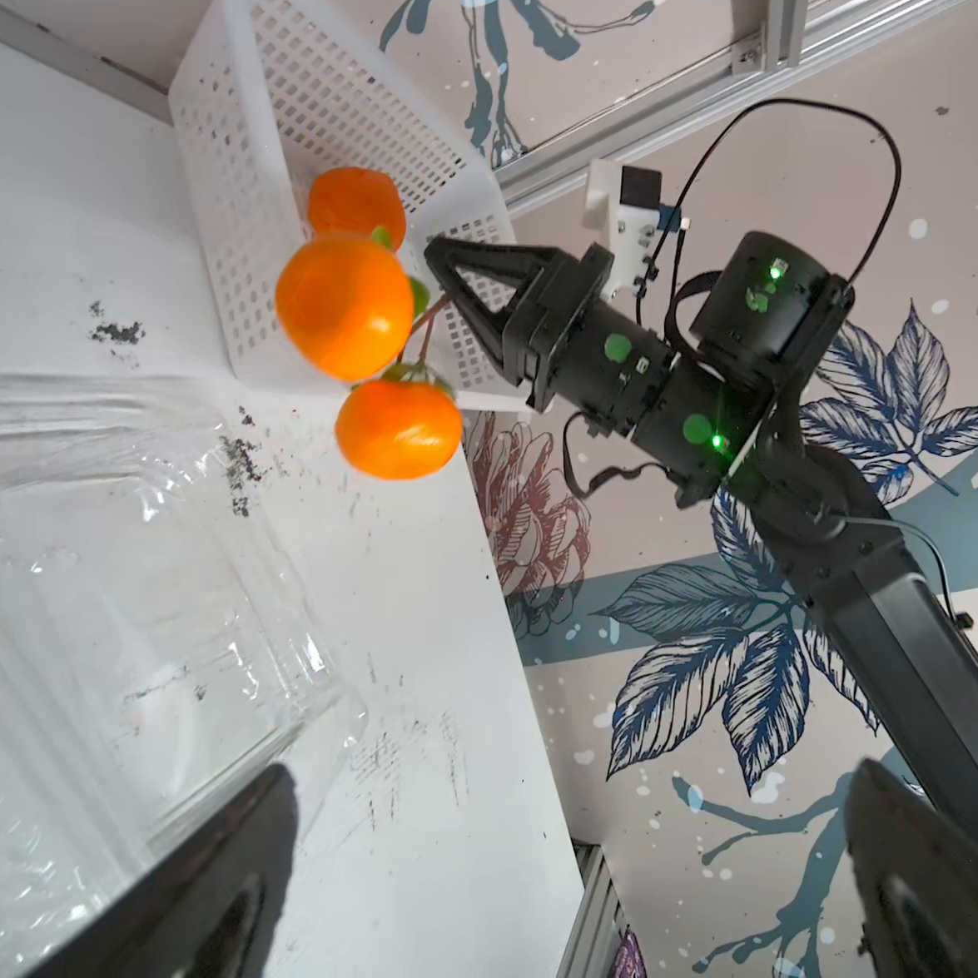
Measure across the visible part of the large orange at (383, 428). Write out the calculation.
Real size: about 6.7 cm
Edges: (335, 427), (461, 432)
Apparent size = sqrt((461 - 335)^2 + (432 - 427)^2) = 126 px
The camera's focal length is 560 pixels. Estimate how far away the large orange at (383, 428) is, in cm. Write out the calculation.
Distance = focal length * real size / apparent size = 560 * 6.7 / 126 = 29.8 cm
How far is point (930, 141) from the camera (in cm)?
50.7
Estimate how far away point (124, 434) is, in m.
0.29
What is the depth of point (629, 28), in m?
0.48
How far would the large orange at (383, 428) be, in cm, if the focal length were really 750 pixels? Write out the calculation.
Distance = focal length * real size / apparent size = 750 * 6.7 / 126 = 39.9 cm
